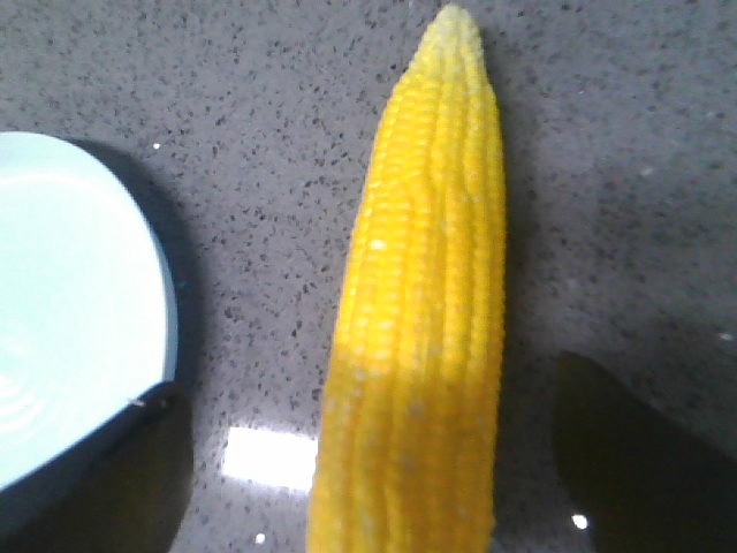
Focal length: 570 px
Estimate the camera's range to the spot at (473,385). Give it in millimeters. The range from the camera to the spot at (473,385) is 148 millimeters.
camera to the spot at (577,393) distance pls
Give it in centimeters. The spot at (577,393) sits 10.6 centimeters from the camera.
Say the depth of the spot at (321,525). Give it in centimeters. The range from the camera to the spot at (321,525) is 14.5 centimeters.
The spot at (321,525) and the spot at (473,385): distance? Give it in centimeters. The direct distance between the spot at (321,525) and the spot at (473,385) works out to 5.3 centimeters.
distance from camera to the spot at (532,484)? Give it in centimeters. The depth of the spot at (532,484) is 18.2 centimeters.
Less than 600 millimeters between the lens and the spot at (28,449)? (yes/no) yes
